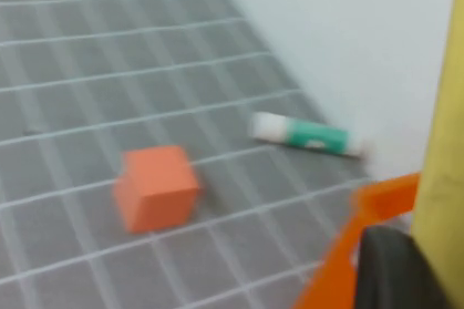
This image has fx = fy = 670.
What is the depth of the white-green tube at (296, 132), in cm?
51.4
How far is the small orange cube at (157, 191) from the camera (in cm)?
42.7
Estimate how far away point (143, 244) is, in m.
0.411
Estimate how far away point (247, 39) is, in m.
0.607
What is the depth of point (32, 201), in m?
0.413
